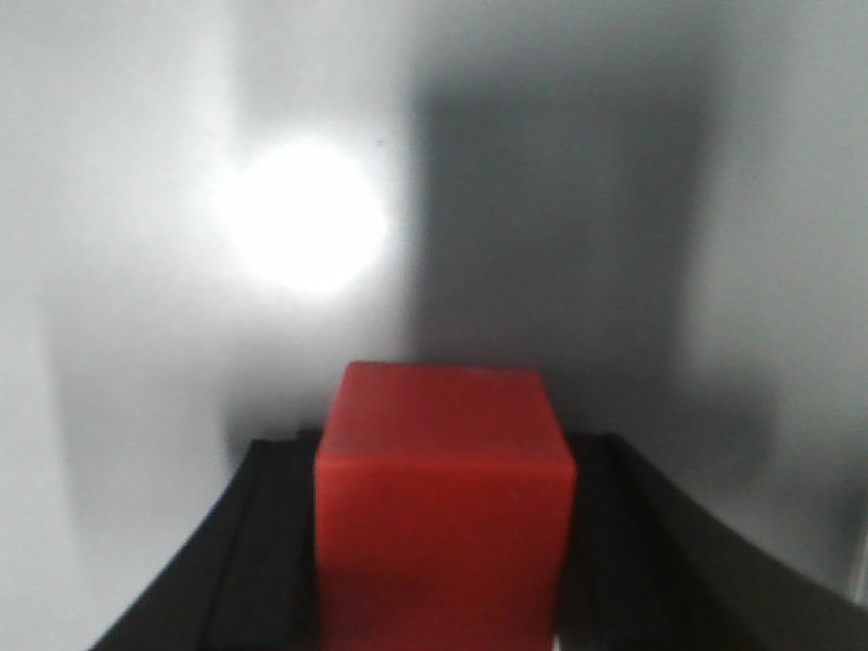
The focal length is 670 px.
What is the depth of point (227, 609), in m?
0.077
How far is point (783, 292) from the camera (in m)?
0.118
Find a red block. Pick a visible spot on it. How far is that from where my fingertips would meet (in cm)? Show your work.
Where the fingertips would meet: pixel (434, 470), depth ≈ 12.0 cm
Red block: pixel (448, 468), depth ≈ 9.0 cm
Forward = object depth − fingertip depth = 9.0 − 12.0 = -3.0 cm
Right of the fingertips ≈ 0.2 cm
Down from the fingertips ≈ -0.8 cm
Total distance = √(forward² + right² + down²) = √((-3.0)² + 0.2² + (-0.8)²) = 3.1 cm
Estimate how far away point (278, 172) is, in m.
0.116
